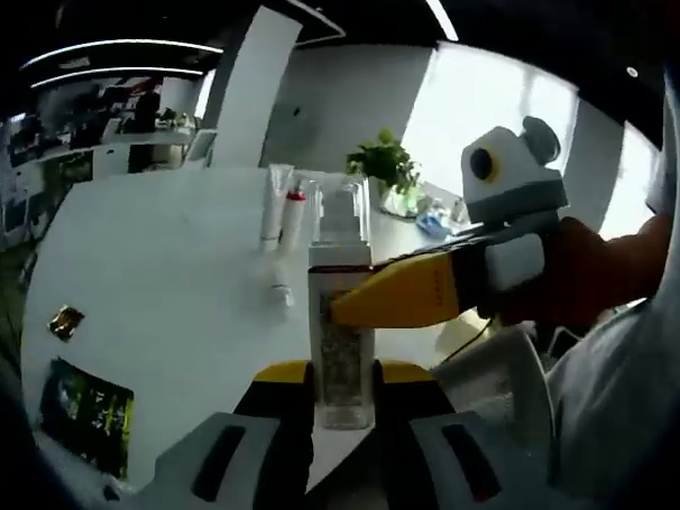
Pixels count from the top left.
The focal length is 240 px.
**I want to know how far the potted plant located at (382, 163) is from the camera. In millimeters, please. Return JSON.**
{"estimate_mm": 1073}

**Hey, which is nearer the camera, the white table located at (163, 263) or the spot at (265, 174)? Return JSON.**
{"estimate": "white table located at (163, 263)"}

**What distance separates the white table located at (163, 263) from the small white tube located at (272, 219) in millimeters? Return JSON.**
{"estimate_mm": 233}

**I'd like the distance from the camera to the small white tube located at (272, 219). In millimeters, please. Return JSON.**
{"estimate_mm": 448}

**how far away is the spot at (320, 146) from the camera in this shot
In millimeters, please. Return JSON.**
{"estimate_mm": 2960}

**The spot at (366, 306) and the spot at (522, 343): which of them is farther from the lens? Return JSON.**
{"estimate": "spot at (522, 343)"}

**How far is it from the potted plant located at (382, 163) over to the spot at (505, 284) in millimeters? Return JSON.**
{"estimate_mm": 1097}

**how about the spot at (505, 284), is it farther than 40 millimeters from the camera
Return JSON.**
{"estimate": true}

